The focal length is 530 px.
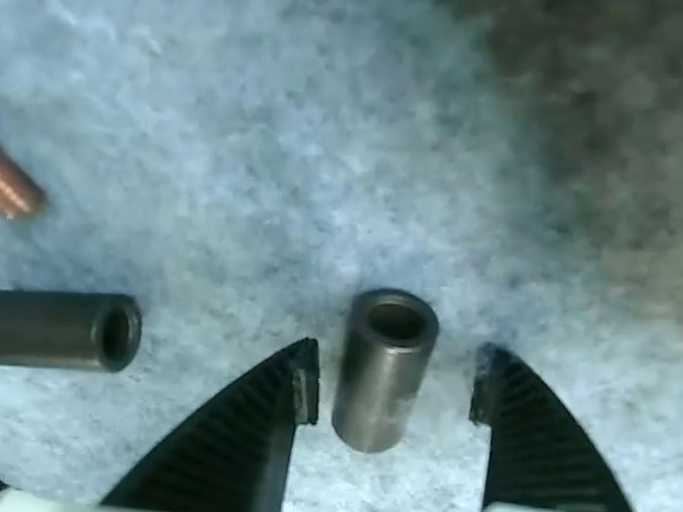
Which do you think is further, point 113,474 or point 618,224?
point 113,474

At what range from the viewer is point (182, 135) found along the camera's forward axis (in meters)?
0.10

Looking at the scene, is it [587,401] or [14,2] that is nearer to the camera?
[14,2]

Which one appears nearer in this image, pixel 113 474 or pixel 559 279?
pixel 559 279

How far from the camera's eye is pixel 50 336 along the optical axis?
11.8 cm

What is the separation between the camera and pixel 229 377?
13.5 cm

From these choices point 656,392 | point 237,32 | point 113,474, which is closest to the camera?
point 237,32

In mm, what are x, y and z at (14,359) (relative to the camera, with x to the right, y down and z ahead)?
(-73, 23, 123)

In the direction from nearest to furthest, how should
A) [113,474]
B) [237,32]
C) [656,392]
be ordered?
[237,32] → [656,392] → [113,474]

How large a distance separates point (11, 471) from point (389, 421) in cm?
14.3

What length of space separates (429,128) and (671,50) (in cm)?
3.6

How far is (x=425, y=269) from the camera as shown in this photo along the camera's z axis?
0.10 metres

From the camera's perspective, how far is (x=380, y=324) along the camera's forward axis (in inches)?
4.39

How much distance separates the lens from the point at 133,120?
9.9 centimetres

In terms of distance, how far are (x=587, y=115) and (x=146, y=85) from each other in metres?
0.07

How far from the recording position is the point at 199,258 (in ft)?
0.38

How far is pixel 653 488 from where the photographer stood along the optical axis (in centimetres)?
12.7

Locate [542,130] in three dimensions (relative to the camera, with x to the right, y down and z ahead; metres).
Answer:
(0.032, -0.020, 0.085)

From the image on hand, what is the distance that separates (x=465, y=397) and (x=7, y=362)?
0.10m

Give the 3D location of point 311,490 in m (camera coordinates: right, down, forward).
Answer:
(-0.009, 0.068, 0.157)

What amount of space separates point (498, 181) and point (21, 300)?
0.10 m

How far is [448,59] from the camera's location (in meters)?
0.08
